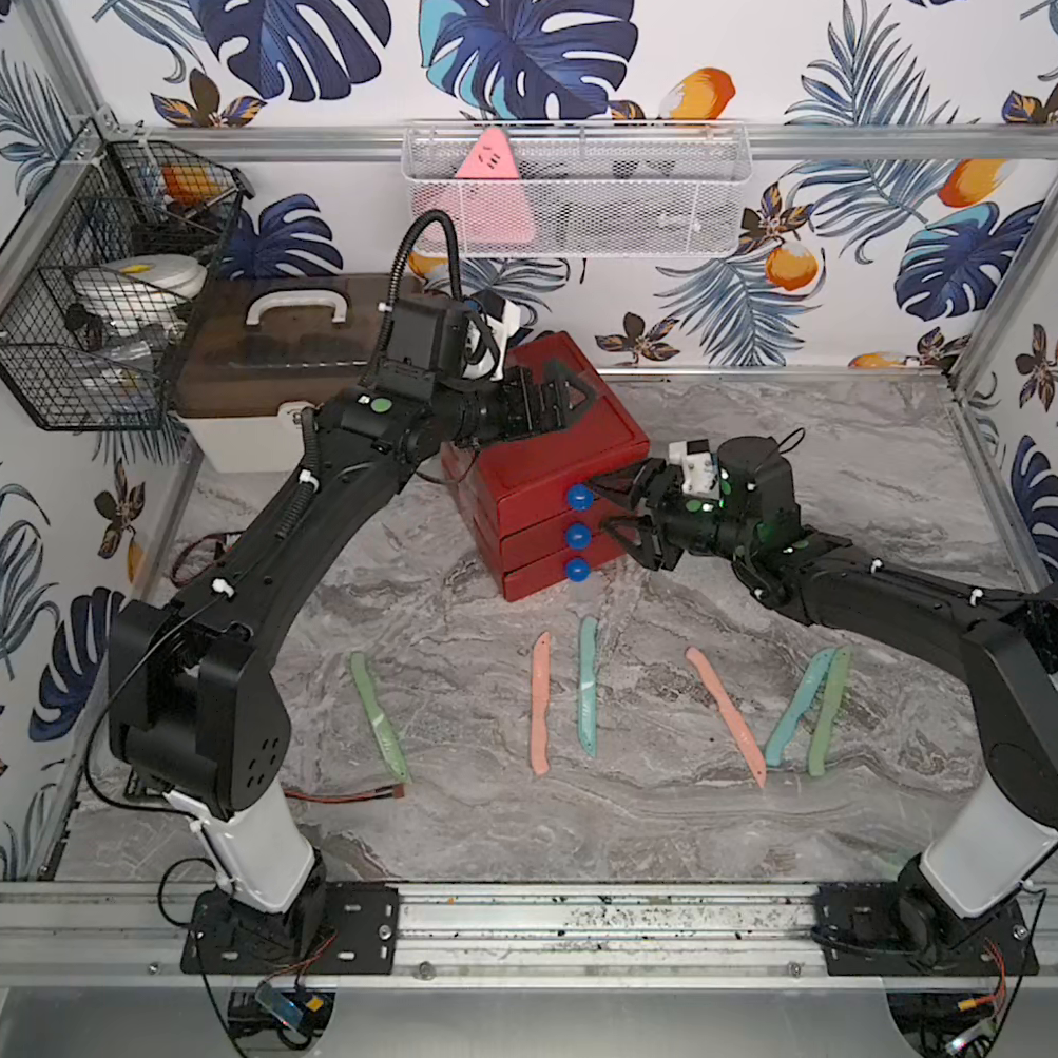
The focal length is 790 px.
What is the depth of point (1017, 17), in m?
0.86
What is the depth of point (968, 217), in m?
1.06
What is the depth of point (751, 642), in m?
0.96
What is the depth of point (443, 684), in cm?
92.7
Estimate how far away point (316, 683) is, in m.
0.93
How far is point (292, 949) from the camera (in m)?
0.68
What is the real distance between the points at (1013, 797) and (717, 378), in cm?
84.3
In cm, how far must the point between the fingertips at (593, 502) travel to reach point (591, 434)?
7.6
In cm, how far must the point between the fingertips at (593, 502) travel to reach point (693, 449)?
12.8
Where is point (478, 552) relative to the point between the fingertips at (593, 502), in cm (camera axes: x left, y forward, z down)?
14.1, 15.3, 7.3
